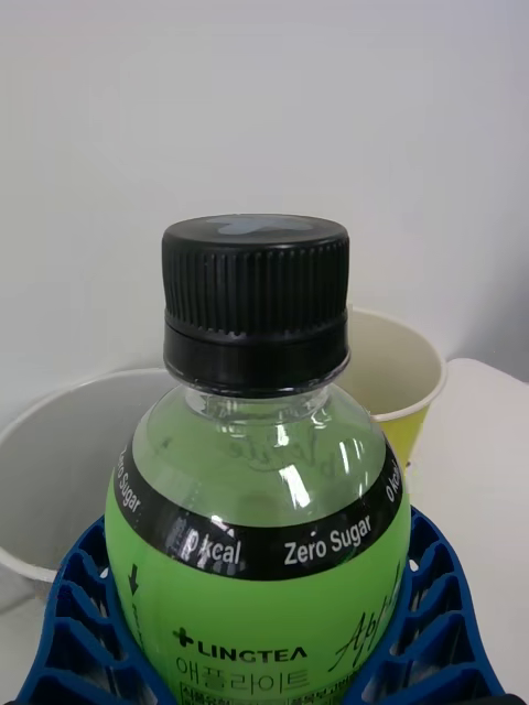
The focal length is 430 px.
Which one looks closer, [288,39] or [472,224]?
[288,39]

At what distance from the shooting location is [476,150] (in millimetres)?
579

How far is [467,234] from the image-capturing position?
64.9cm

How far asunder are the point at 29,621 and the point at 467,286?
2.461 feet

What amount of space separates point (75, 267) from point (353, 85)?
331 millimetres

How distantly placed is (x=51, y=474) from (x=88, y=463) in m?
0.04

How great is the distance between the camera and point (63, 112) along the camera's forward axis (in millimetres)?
306

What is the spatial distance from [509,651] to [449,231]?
1.667ft

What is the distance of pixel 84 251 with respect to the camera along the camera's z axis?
13.79 inches

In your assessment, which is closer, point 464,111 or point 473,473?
point 464,111

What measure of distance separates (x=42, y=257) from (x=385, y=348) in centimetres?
36.7

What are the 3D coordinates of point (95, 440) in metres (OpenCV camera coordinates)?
(-0.158, 0.081, 0.407)

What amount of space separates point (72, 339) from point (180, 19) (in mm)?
269

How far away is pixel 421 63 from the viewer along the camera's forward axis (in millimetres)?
476

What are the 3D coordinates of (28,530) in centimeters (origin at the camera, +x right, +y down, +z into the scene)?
(-18.7, 14.0, 34.1)

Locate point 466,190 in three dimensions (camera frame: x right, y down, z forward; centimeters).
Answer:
(28.5, -23.1, 60.2)

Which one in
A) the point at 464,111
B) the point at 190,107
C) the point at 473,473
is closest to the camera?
the point at 190,107

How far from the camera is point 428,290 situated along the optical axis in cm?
65.8

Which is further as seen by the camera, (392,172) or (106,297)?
(392,172)

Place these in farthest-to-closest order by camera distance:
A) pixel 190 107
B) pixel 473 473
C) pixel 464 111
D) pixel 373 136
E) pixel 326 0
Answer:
pixel 473 473
pixel 464 111
pixel 373 136
pixel 326 0
pixel 190 107

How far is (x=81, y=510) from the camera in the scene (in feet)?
1.37

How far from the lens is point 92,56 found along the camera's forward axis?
30.6cm

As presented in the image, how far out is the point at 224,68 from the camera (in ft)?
1.19
